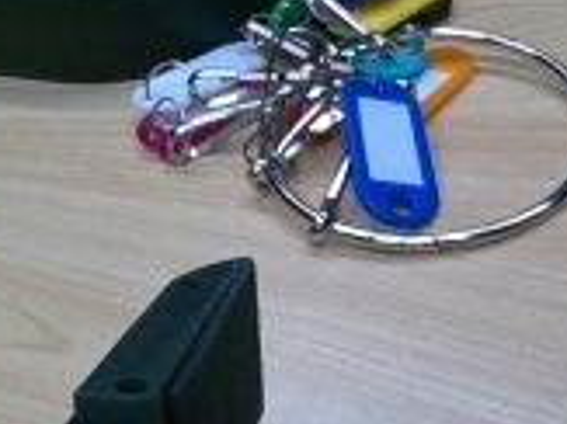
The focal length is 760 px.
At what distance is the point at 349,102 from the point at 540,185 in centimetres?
5.3

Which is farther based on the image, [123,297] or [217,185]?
[217,185]

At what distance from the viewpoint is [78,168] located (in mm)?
231

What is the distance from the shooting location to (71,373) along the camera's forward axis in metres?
0.171

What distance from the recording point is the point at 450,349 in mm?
151

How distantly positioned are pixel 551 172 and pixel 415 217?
3.8 centimetres

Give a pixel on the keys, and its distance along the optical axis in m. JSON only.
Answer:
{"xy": [370, 116], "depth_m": 0.194}

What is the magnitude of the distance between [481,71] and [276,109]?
6.3 cm

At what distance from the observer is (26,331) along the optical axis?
0.185 metres

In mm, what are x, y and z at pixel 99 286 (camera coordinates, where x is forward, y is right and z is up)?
(191, -43, -19)

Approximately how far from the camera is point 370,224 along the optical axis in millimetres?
185

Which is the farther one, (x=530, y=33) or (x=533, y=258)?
(x=530, y=33)

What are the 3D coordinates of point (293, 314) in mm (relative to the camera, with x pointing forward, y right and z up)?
(168, 3, -23)

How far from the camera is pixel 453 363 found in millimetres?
148

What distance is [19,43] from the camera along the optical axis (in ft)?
0.875

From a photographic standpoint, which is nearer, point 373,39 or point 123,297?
point 123,297

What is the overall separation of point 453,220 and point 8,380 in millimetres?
106

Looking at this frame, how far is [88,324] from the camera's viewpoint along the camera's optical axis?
0.181 metres
